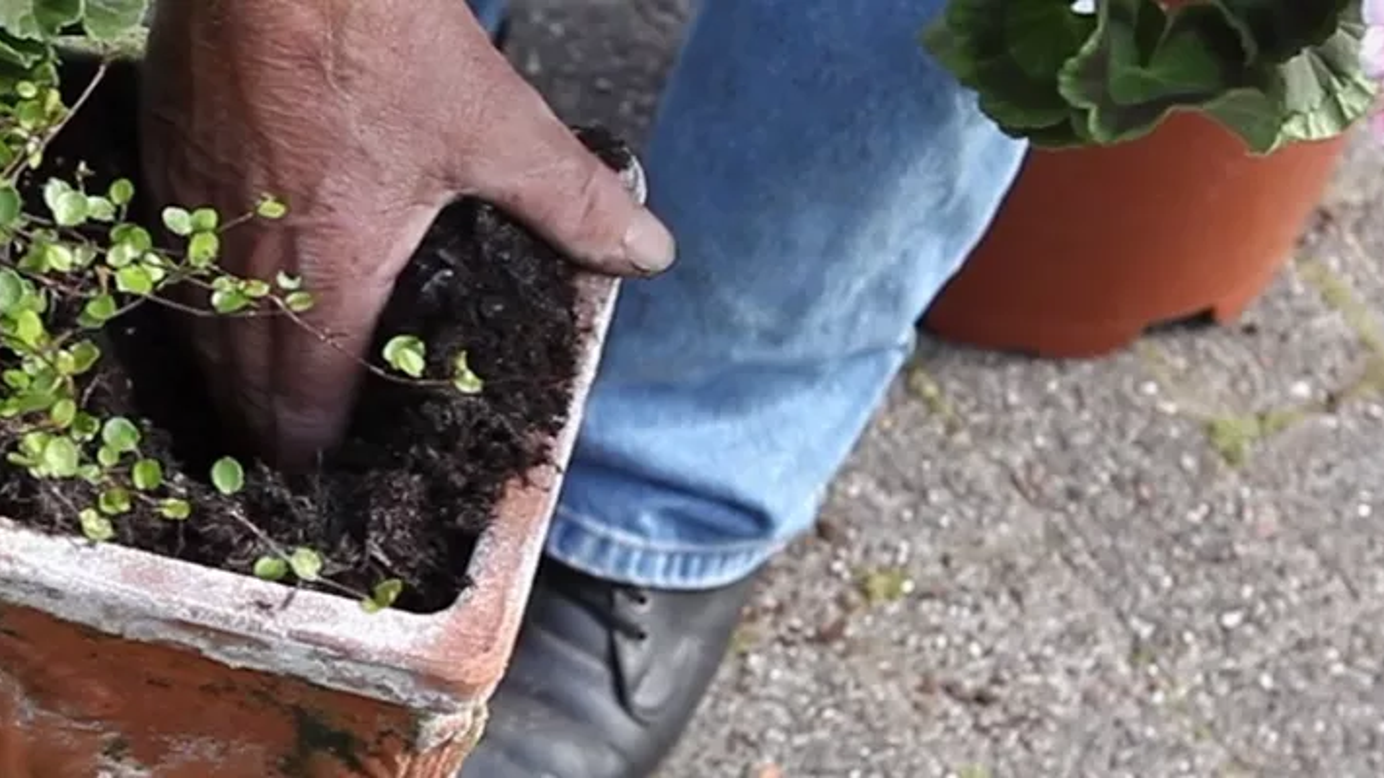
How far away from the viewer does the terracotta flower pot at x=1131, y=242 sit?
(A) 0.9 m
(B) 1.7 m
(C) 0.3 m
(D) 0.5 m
(B)

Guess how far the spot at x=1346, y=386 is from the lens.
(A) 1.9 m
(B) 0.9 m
(A)

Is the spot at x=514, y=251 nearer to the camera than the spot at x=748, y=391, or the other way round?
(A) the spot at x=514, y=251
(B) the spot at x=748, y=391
(A)

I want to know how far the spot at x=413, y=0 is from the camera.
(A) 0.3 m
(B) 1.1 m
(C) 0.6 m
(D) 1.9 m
(B)

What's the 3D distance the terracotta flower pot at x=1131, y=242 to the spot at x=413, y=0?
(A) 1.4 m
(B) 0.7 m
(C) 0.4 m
(B)

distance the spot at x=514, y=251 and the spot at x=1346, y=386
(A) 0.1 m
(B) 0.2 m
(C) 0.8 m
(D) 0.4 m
(C)

